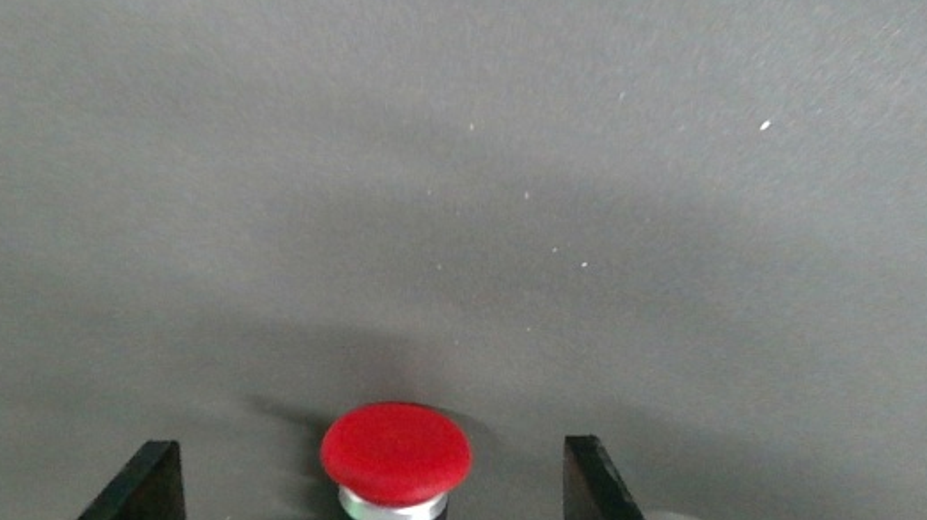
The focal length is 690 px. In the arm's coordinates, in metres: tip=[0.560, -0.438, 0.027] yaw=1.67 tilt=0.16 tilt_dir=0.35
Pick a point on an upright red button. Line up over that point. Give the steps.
Upright red button: pixel (395, 451)
Spot straight below the gripper: (376, 471)
Error right in the image ≈ 0.004 m
Error up in the image ≈ 0.001 m
Image right, in the arm's axes = (cos(yaw), sin(yaw)) = (cos(1.67), sin(1.67)) = (-0.099, 0.995)
Image up, in the arm's axes = (-sin(yaw), cos(yaw)) = (-0.995, -0.099)
Move = error right · image right + error up · image up = 0.004 · (-0.099, 0.995) + 0.001 · (-0.995, -0.099) = (-0.001, 0.004) m
New position = tip + move = (0.560, -0.438) + (-0.001, 0.004) = (0.559, -0.434) m
Length of the move = √((-0.001)² + 0.004²) = 0.004 m
Lined up before moving (within 0.02 m)? 0.004 < 0.02, so yes
